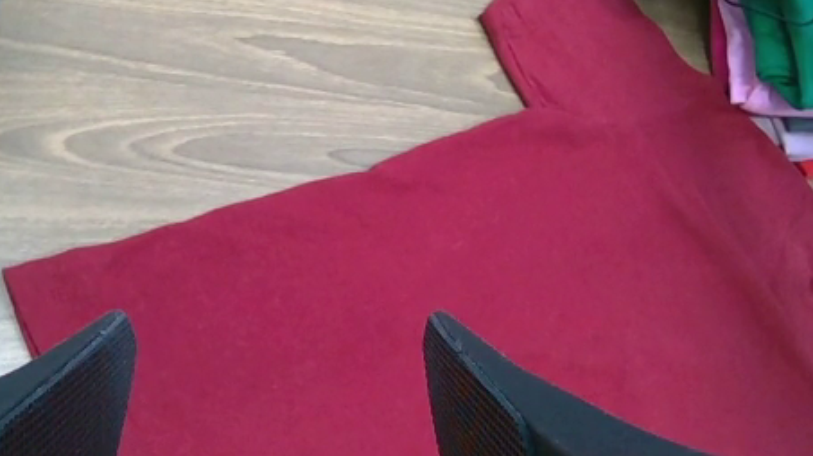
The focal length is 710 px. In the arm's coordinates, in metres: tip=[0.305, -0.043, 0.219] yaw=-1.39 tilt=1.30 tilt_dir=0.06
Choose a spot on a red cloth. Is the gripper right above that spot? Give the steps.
Red cloth: at (616, 230)
Going straight down, the gripper lands at: (110, 437)
Error right in the image ≈ 0.339 m
Error up in the image ≈ 0.160 m
Image right, in the arm's axes = (cos(yaw), sin(yaw)) = (cos(-1.39), sin(-1.39)) = (0.180, -0.984)
Image up, in the arm's axes = (-sin(yaw), cos(yaw)) = (0.984, 0.180)
Move = error right × image right + error up × image up = 0.339 × (0.180, -0.984) + 0.160 × (0.984, 0.180) = (0.218, -0.305) m
Target = tip + move = (0.305, -0.043) + (0.218, -0.305) = (0.523, -0.348) m
Distance to move = √(0.218² + (-0.305)²) = 0.375 m
Lined up (within 0.02 m)? 0.375 ≥ 0.02, so no
